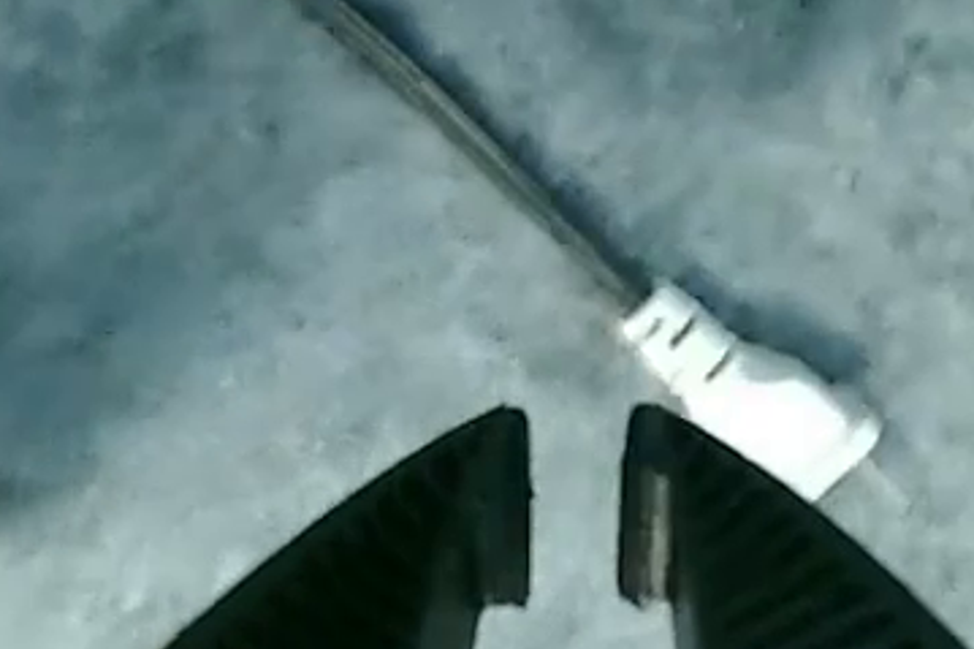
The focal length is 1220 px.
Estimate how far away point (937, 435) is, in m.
0.189
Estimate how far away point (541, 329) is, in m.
0.169
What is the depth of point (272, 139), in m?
0.152
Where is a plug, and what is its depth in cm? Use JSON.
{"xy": [752, 397], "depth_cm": 17.3}
